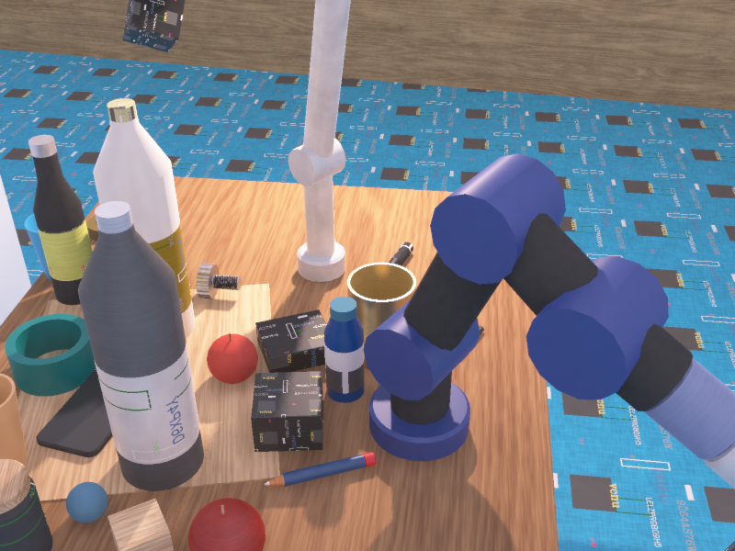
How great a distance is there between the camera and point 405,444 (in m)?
0.897

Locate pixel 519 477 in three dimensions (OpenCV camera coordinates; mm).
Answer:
(160, 214, 893)

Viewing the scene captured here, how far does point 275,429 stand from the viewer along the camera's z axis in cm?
90.4

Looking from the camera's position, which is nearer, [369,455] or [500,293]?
[369,455]

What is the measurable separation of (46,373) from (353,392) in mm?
356

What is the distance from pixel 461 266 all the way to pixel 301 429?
0.926 ft

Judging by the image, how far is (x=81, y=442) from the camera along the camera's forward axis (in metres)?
0.925

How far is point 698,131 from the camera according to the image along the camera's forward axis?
131.55 inches

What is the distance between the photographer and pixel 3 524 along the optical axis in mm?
749

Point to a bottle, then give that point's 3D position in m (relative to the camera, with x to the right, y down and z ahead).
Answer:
(59, 222), at (-0.393, -0.067, 1.078)

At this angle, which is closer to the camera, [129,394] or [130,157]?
[129,394]

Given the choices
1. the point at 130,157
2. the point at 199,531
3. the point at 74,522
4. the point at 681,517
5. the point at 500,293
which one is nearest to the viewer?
the point at 199,531

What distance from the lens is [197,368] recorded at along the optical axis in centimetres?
103.9

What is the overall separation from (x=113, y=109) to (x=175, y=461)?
0.384 m

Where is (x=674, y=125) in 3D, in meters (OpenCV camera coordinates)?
(1.233, -0.602, 3.393)

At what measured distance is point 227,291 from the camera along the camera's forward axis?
1.174 m

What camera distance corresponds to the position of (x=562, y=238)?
0.709 m

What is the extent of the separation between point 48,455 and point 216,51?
3.253 m
